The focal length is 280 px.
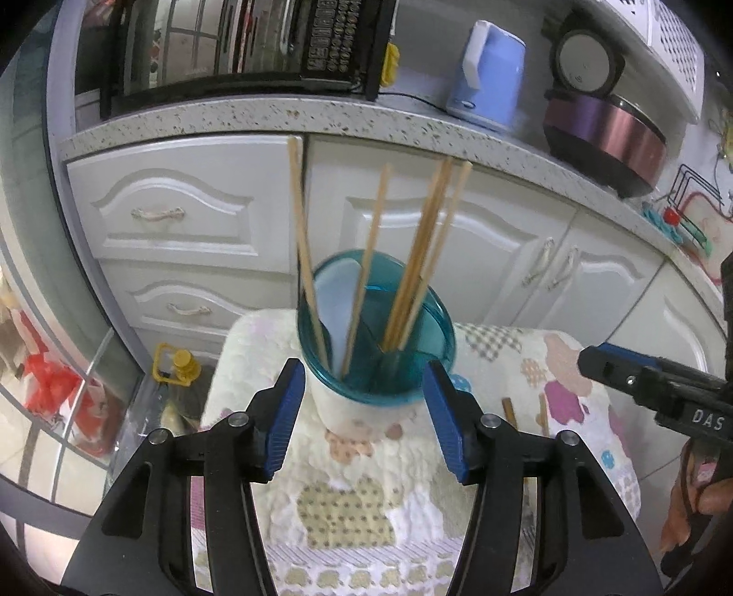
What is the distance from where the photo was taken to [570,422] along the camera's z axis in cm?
28.6

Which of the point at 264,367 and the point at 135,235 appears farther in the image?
the point at 135,235

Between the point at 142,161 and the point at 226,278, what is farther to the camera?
the point at 226,278

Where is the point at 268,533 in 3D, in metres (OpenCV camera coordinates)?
(-0.080, 0.198, 0.168)

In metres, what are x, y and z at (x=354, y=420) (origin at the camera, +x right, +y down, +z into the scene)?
(-0.006, 0.089, 0.195)

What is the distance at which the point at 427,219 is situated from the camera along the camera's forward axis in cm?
21.6

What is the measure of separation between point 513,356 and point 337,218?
32.1 cm

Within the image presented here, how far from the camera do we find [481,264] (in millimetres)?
440

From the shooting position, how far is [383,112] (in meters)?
0.265

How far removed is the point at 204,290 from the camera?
0.454m

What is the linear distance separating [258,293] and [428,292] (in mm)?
323

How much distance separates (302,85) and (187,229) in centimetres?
28.5

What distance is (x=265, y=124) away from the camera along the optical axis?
0.268 m

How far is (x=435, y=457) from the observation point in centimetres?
24.7

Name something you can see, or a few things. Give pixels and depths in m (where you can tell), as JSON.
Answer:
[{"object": "speckled counter", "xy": [320, 119], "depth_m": 0.270}, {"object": "rice cooker", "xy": [604, 123]}, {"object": "blue kettle", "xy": [490, 74], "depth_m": 0.384}, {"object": "patchwork quilted cloth", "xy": [347, 504], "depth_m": 0.202}]

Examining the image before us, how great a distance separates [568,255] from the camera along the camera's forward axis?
421 millimetres

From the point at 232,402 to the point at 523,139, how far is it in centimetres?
93.7

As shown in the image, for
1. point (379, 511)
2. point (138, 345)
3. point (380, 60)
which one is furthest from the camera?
point (138, 345)
